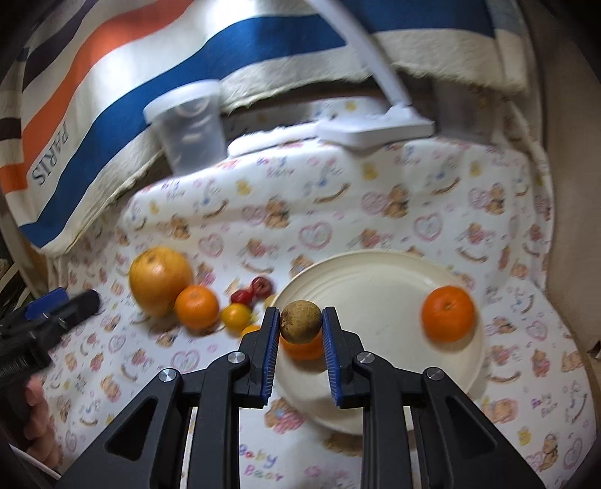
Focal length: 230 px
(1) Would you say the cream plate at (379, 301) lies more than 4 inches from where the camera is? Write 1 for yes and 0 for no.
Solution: 1
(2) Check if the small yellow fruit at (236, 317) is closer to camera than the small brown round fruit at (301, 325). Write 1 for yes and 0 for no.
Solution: 0
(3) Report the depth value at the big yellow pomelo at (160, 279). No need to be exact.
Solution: approximately 8 inches
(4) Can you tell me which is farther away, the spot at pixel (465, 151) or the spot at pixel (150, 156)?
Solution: the spot at pixel (150, 156)
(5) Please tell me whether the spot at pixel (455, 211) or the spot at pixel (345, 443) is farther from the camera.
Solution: the spot at pixel (455, 211)
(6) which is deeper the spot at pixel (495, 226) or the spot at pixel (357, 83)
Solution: the spot at pixel (357, 83)
